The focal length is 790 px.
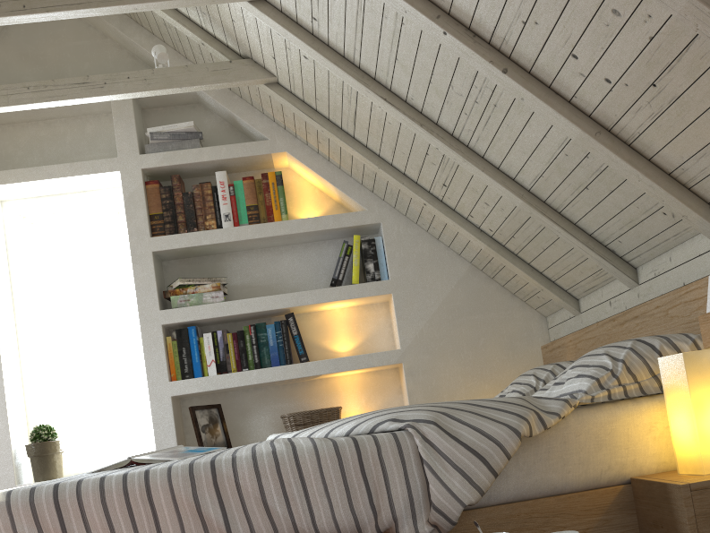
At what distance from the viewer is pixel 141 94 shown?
10.5ft

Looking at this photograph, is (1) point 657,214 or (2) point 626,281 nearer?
(1) point 657,214

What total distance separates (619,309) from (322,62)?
1.30m

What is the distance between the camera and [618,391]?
5.78 ft

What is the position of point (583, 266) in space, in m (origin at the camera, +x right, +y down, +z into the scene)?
(0.82, 0.00, 2.81)

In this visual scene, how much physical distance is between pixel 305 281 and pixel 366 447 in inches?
87.0

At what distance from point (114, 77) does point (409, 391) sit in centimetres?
175

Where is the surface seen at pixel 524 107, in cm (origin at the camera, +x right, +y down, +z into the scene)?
(46, -42, 217)

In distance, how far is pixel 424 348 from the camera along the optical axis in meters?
3.55

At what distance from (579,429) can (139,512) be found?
96 cm

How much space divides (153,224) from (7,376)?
0.93m

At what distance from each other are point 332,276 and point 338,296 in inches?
9.6

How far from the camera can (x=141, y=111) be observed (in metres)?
3.92

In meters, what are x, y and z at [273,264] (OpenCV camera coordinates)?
(-0.39, 0.00, 3.82)

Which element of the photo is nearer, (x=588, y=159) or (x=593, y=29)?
(x=593, y=29)

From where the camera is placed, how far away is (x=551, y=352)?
10.5ft

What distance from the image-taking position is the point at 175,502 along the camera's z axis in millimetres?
1585

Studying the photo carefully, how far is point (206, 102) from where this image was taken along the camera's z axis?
153 inches

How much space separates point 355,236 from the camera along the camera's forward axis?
12.1 feet

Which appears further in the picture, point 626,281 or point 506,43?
point 626,281

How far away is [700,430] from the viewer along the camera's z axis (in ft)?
5.00

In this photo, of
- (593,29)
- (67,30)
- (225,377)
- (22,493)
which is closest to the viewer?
(22,493)

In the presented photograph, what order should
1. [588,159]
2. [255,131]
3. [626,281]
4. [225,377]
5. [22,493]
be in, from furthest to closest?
[255,131], [225,377], [626,281], [588,159], [22,493]
